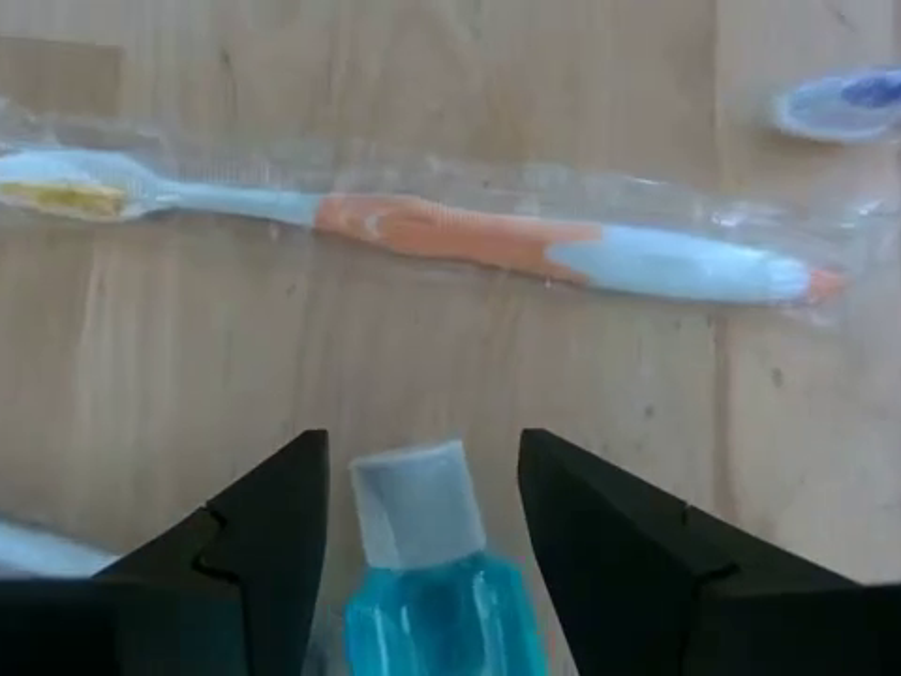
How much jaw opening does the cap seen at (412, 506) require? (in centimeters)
2.2 centimeters
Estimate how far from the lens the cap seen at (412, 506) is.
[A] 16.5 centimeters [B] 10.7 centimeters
[B]
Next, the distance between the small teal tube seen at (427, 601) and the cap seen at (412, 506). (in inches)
0.6 inches
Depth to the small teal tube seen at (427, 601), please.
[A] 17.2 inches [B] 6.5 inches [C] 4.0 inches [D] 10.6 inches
[C]
